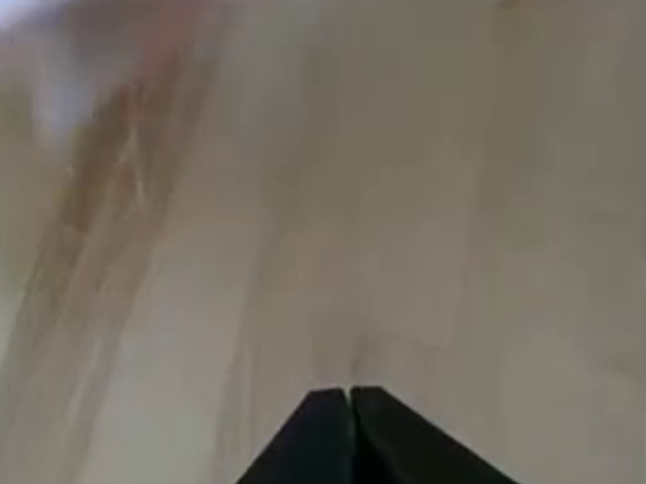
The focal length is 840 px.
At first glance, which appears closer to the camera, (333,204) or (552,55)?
(333,204)

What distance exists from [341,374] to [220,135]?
0.211 ft

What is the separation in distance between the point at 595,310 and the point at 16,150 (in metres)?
0.14

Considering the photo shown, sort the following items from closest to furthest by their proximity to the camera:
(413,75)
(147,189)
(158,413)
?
(158,413)
(147,189)
(413,75)

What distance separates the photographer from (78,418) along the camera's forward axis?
0.17 m

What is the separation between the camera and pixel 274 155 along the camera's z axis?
0.655ft

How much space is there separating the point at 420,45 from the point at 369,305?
75mm

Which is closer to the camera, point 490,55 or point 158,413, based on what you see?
point 158,413

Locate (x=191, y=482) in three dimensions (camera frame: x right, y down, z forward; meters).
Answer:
(-0.027, 0.049, 0.165)

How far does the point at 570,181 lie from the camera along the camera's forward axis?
0.21 metres

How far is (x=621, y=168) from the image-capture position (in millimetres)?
215

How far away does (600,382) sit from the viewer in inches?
7.45

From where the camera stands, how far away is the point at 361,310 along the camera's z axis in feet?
0.61

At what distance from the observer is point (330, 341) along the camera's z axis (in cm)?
18.3

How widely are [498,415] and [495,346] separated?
0.052 feet

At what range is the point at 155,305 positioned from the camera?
179 mm

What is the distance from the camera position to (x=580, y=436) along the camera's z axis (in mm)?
183

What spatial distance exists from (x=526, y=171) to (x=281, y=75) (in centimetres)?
6.5

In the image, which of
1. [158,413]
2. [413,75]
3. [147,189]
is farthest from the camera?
[413,75]

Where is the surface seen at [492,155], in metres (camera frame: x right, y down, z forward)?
(0.041, -0.021, 0.210)

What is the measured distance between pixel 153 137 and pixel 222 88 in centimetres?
2.2

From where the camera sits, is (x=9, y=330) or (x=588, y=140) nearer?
(x=9, y=330)

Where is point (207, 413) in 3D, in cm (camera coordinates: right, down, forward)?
(-2.4, 3.6, 17.1)
